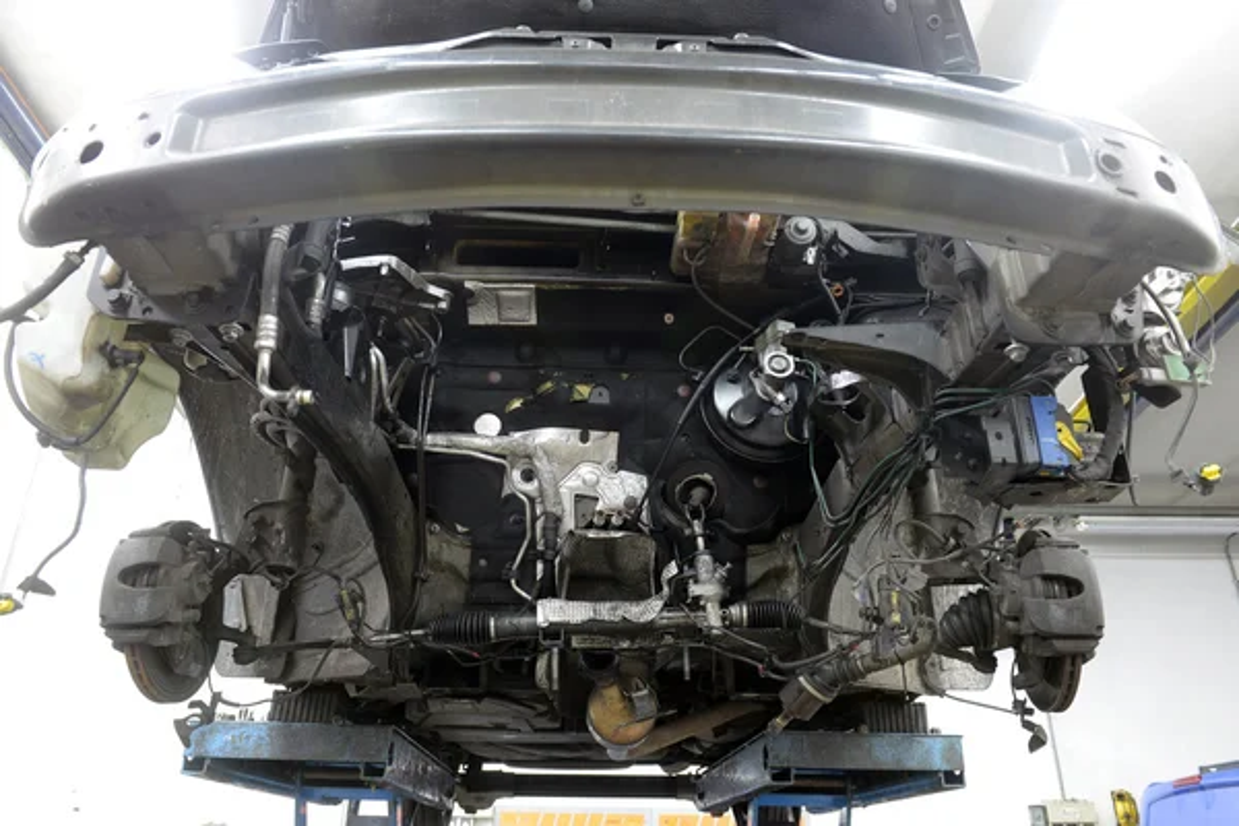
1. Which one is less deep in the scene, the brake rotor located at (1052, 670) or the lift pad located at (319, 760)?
brake rotor
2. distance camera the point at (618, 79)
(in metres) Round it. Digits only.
1.0
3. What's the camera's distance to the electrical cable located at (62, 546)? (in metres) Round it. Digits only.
1.4
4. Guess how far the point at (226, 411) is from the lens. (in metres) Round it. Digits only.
1.7
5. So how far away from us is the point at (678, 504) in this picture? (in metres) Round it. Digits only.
1.7
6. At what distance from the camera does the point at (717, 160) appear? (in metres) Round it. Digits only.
1.0
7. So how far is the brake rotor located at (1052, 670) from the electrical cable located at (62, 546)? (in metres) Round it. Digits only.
1.4
